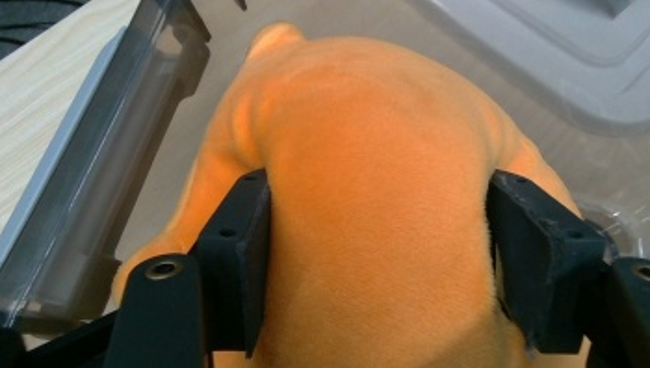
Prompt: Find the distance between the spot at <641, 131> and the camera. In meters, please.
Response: About 0.229 meters.

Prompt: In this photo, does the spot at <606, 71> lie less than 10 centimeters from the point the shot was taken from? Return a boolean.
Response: False

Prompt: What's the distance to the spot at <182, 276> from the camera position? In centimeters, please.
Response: About 6.8 centimeters.

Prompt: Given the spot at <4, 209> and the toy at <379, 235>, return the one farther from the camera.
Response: The spot at <4, 209>.

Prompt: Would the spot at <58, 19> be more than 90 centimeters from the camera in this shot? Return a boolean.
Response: True

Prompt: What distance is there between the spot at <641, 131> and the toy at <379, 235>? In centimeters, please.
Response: About 23.3 centimeters.

